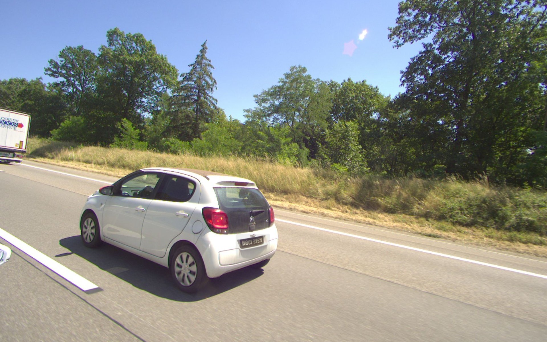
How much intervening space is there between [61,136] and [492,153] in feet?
172

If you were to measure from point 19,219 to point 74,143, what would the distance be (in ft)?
151

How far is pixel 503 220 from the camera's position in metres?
12.0

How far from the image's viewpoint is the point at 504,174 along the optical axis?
719 inches

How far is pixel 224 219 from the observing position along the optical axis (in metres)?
3.19

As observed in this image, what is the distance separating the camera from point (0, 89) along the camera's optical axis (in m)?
66.7

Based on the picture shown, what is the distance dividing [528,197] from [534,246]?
3.42 m

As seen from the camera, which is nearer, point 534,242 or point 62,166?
point 534,242

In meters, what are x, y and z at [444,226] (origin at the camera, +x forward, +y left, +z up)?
(12.12, -7.31, -1.98)

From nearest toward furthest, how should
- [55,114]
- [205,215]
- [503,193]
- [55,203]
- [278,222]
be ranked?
[278,222], [205,215], [55,203], [503,193], [55,114]

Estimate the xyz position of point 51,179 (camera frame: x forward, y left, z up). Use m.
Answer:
(15.54, 12.33, -0.05)

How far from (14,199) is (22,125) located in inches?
710

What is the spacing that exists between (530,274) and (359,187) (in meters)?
9.38

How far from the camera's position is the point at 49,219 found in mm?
6291

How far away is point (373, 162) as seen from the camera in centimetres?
2959

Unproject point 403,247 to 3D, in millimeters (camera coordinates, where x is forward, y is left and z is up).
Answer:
(8412, -3842, -1983)

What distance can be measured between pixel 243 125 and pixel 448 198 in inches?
884

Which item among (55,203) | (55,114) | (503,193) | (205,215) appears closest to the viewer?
(205,215)

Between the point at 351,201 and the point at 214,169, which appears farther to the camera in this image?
the point at 214,169

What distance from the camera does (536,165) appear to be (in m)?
15.6

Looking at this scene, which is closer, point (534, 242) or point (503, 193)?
point (534, 242)

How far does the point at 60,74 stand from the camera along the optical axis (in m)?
50.7

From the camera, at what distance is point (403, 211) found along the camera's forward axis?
1370 cm
